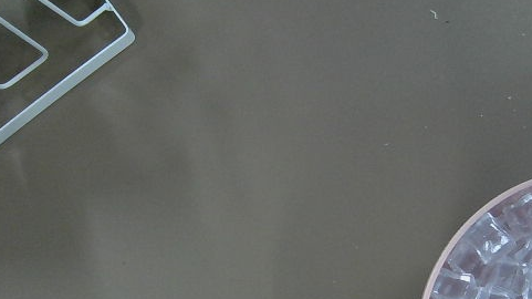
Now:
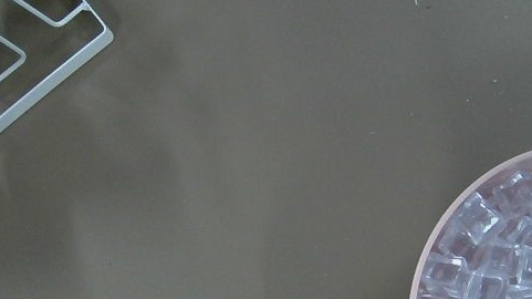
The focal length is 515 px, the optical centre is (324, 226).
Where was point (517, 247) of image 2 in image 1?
[524, 266]
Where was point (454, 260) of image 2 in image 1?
[462, 277]
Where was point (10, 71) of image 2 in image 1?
[32, 68]
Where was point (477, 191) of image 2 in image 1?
[489, 211]
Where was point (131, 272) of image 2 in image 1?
[144, 272]
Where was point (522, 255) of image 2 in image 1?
[529, 274]
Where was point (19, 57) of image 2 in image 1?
[41, 54]
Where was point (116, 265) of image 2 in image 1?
[130, 264]
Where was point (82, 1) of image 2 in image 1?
[105, 1]
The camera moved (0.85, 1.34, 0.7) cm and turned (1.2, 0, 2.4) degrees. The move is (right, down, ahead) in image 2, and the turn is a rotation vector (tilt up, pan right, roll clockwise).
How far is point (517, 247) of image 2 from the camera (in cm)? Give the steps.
Same point in image 1: (524, 266)
Lens distortion: small
With the camera's turn undone = (524, 266) rotated by (-1.2, 0, -2.4) degrees = (526, 268)
Shift in y = 268 - 247 = 21 px
Pixels from centre = 268 - 226 = 42 px
Depth = (focal length * move down - pixels from centre * move ahead) / shift = (515 * 1.34 - 42 * 0.7) / 21 = (690.1 - 29.4) / 21 = 660.7 / 21 = 31.5 cm
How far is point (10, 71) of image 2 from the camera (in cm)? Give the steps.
Same point in image 1: (32, 68)
Lens distortion: small
With the camera's turn undone = (32, 68) rotated by (-1.2, 0, -2.4) degrees = (28, 92)
Shift in y = 92 - 71 = 21 px
Pixels from centre = 92 - 226 = -134 px
Depth = (focal length * move down - pixels from centre * move ahead) / shift = (515 * 1.34 - (-134) * 0.7) / 21 = (690.1 - (-93.8)) / 21 = 783.9 / 21 = 37.3 cm
